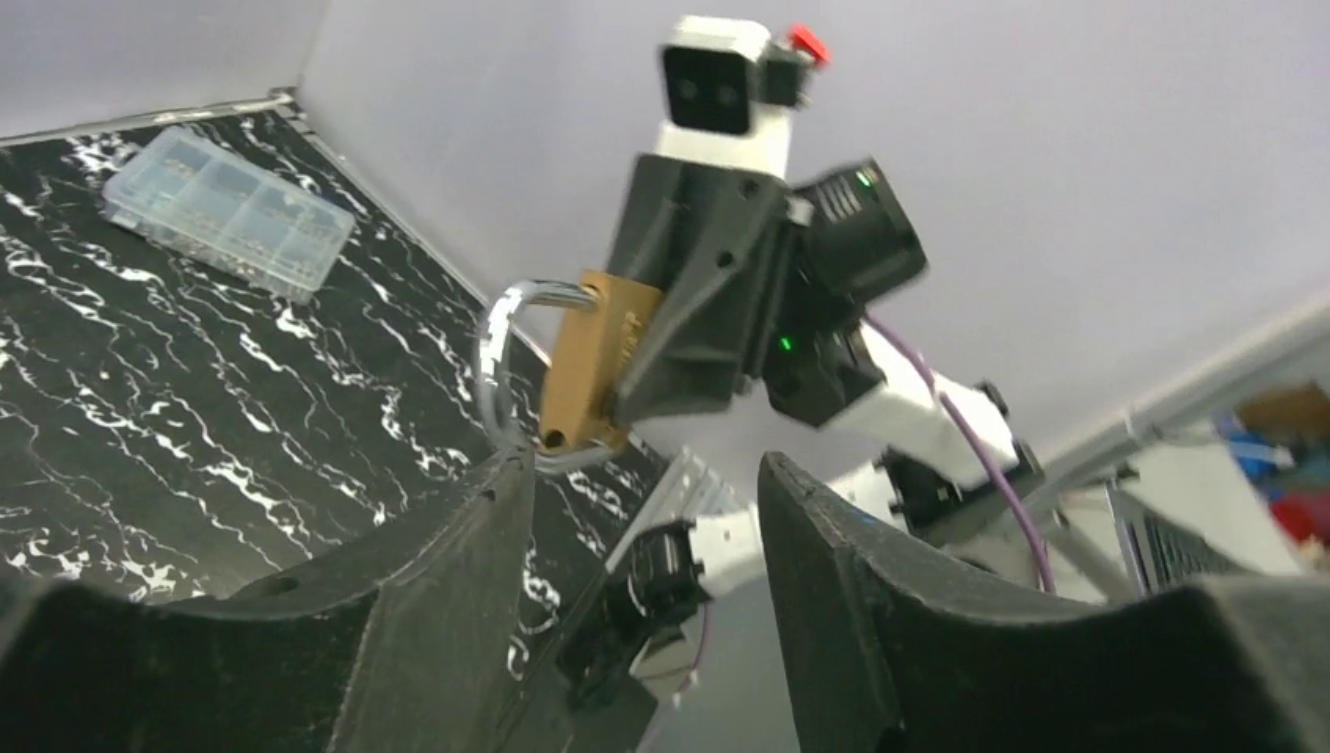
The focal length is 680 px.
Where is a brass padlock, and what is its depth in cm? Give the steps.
Position in the image: (603, 330)
Edges: (576, 447), (618, 278)
Size in pixels = √((618 - 576)² + (447 - 278)²) = 174 px
Actual size ≈ 5.8 cm
Depth = focal length · actual size / size in pixels = 680 · 5.8 / 174 = 22.7 cm
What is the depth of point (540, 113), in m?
0.816
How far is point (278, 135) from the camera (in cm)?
86.6
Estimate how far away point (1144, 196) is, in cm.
62.9
